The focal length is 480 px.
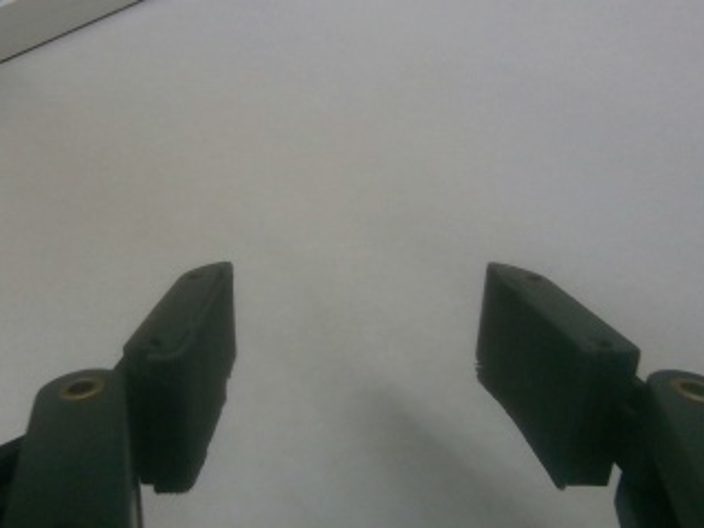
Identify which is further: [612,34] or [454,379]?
[612,34]

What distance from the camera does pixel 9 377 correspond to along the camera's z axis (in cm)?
15.0

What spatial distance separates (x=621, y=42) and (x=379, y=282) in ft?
0.614

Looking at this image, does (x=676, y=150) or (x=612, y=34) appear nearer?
(x=676, y=150)

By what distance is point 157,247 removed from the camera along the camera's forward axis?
181 mm

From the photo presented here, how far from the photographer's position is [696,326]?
154mm

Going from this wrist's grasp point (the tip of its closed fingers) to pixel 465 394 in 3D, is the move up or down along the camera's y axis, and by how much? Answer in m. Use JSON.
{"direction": "down", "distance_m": 0.030}

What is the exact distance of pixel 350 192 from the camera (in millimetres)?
194

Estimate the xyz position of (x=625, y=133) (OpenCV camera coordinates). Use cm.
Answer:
(11.3, -5.5, 20.7)

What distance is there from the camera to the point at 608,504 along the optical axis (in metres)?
0.109

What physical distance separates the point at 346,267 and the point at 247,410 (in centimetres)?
6.0

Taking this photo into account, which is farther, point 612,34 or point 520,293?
point 612,34

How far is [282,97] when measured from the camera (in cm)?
23.4

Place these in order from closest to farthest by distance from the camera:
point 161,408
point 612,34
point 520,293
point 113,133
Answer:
1. point 161,408
2. point 520,293
3. point 113,133
4. point 612,34

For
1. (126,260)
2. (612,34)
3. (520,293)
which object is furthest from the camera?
(612,34)

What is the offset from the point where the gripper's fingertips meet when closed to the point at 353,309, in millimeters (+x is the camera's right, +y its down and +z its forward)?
(0, 7, 49)

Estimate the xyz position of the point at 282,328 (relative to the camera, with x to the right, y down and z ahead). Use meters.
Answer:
(-0.023, 0.022, 0.158)

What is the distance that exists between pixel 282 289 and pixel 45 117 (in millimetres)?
174

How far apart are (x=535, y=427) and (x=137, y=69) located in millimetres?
269

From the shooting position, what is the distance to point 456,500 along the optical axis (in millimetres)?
127

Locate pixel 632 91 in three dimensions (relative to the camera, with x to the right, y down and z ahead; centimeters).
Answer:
(12.5, -7.8, 22.4)

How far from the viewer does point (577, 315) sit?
0.268ft

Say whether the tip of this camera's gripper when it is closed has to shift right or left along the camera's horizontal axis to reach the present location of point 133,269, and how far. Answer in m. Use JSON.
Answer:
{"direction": "left", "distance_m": 0.083}

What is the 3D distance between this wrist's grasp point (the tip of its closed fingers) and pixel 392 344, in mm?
46

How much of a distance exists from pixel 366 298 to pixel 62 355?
105 millimetres

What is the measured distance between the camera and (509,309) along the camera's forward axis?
0.092m

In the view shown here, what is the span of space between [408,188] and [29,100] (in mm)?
214
